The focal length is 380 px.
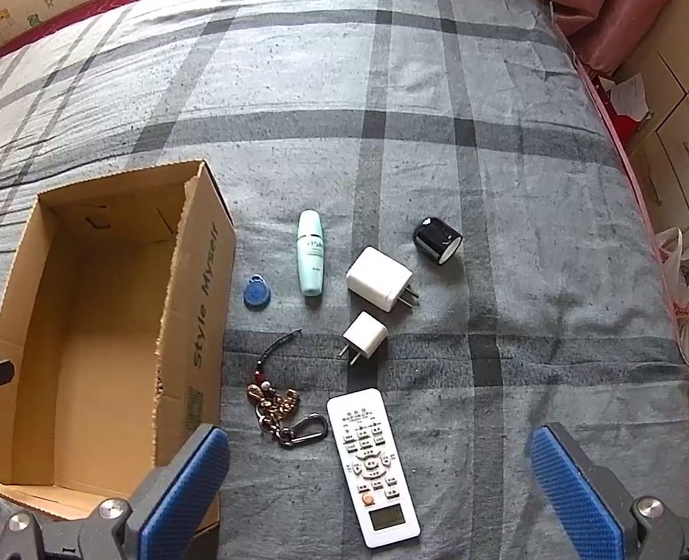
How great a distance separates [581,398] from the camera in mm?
301

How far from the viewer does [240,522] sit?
0.904 ft

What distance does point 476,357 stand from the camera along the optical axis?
1.083 feet

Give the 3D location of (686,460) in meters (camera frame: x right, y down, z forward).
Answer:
(0.366, 0.187, 0.255)

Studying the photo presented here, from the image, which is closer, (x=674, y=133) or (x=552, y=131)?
(x=552, y=131)

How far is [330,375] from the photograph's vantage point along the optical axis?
0.333 meters

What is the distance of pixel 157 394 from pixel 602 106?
0.769 m

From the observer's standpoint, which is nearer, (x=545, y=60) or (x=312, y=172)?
(x=312, y=172)

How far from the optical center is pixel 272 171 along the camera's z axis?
0.430m

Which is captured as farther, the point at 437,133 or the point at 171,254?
the point at 437,133

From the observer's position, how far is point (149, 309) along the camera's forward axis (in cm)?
36.3

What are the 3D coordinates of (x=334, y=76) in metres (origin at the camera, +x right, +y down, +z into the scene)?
(-0.020, -0.295, 0.501)

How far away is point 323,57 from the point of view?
523mm

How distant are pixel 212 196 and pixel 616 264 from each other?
0.425m

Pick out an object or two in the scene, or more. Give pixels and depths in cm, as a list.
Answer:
- grey plaid blanket (453,135): 44.8 cm

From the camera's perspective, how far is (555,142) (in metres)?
0.440

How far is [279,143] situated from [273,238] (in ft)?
0.451

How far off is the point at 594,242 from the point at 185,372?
0.431m
